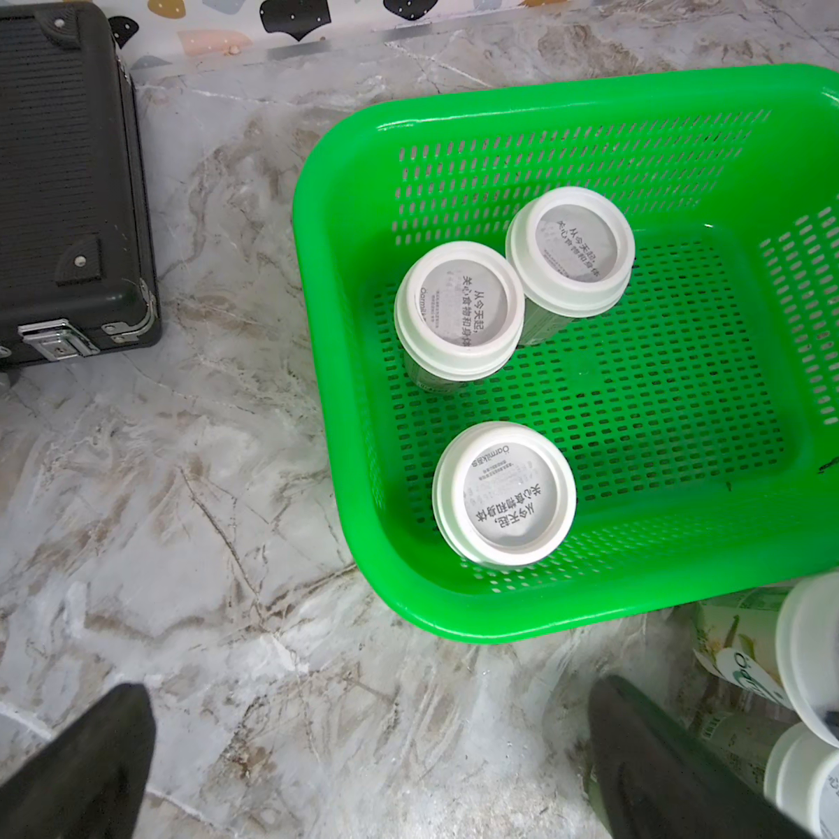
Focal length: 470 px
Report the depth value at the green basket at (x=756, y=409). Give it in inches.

13.1

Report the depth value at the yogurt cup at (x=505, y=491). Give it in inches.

9.4

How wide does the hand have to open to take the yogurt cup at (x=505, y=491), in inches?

2.8

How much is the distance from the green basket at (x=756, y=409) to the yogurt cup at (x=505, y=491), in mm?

231

